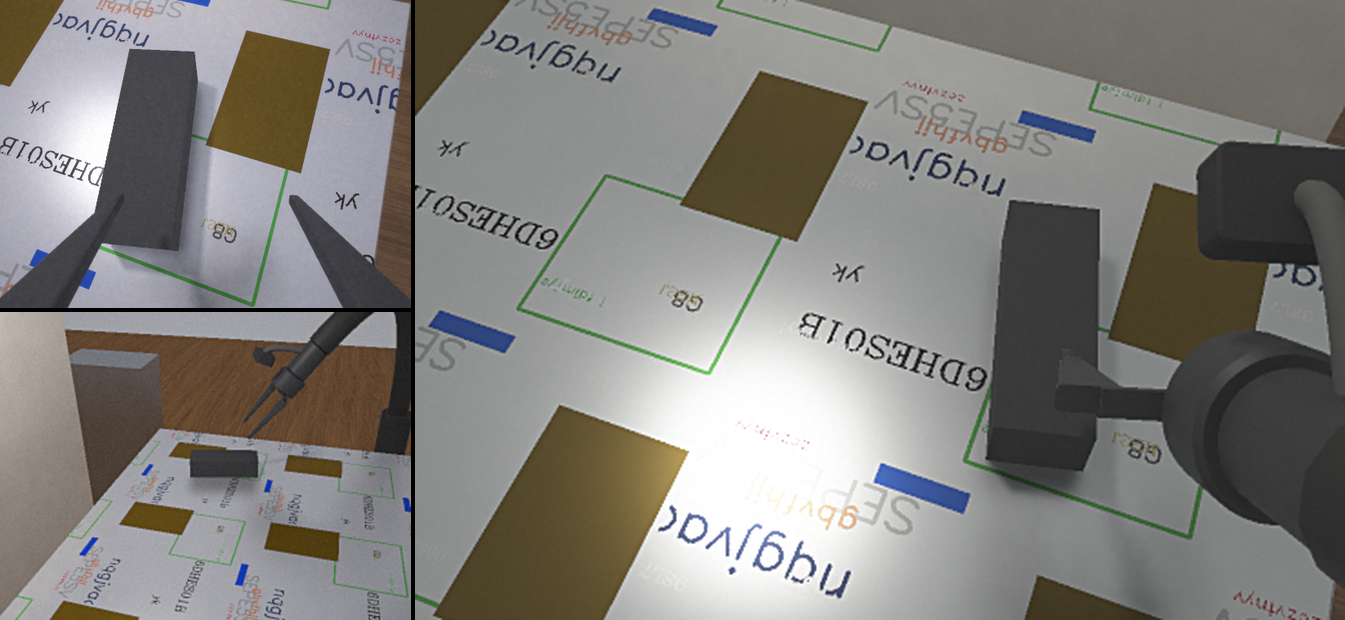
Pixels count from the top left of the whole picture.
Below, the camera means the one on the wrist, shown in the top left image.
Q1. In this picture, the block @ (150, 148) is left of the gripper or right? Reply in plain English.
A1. To grasp the block @ (150, 148), the jaws have to slide left.

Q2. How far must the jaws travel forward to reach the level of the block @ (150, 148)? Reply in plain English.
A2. Depth-wise, along the approach, the block @ (150, 148) lies in front of the fingers by 6.3 centimetres.

